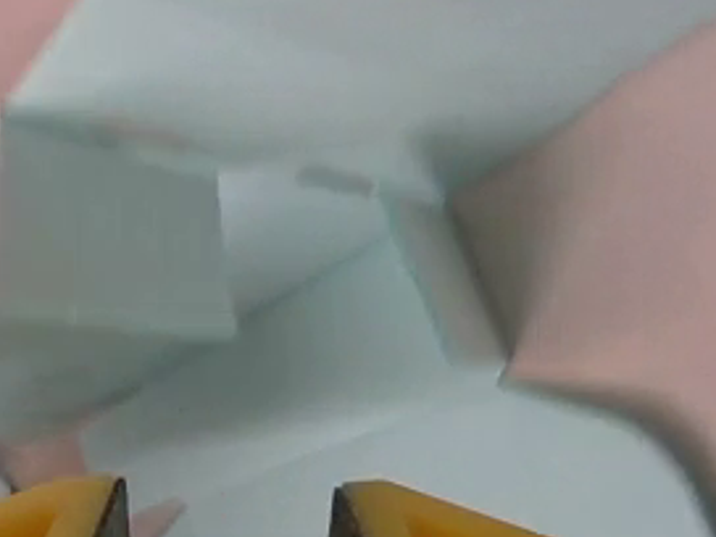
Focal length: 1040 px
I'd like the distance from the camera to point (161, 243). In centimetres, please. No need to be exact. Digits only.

19

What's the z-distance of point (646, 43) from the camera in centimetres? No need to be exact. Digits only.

19

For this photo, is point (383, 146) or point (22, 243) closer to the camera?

point (22, 243)

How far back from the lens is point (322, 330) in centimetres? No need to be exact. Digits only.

27

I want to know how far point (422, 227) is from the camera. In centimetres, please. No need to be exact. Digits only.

23

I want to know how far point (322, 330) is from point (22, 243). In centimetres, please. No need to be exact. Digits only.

11

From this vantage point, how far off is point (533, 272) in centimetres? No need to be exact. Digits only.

22

